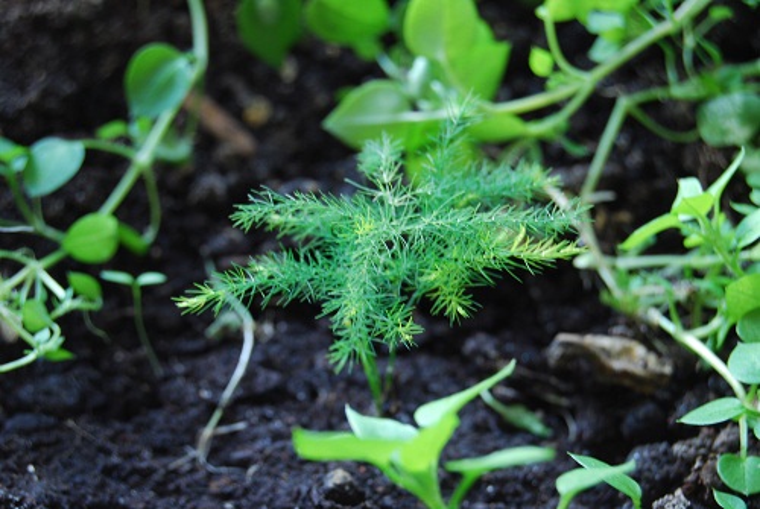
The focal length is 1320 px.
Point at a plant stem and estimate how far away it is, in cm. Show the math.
Pixel: (233, 380)
Edges: (202, 462), (250, 313)
Size in pixels = sqrt((250 - 202)^2 + (462 - 313)^2) = 157 px
True size ≈ 2.4 cm
Depth = focal length * true size / size in pixels = 1320 * 2.4 / 157 = 20.2 cm
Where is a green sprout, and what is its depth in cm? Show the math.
Pixel: (397, 245)
Edges: (178, 303), (576, 211)
Size in pixels = sqrt((576 - 178)^2 + (303 - 211)^2) = 408 px
True size ≈ 5.5 cm
Depth = focal length * true size / size in pixels = 1320 * 5.5 / 408 = 17.8 cm
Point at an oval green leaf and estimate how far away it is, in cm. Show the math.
Pixel: (157, 79)
Edges: (134, 116), (177, 50)
Size in pixels = sqrt((177 - 134)^2 + (116 - 50)^2) = 79 px
True size ≈ 1.4 cm
Depth = focal length * true size / size in pixels = 1320 * 1.4 / 79 = 23.4 cm
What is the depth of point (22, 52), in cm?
23.8
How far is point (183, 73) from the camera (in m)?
0.23
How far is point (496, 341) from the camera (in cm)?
21.6
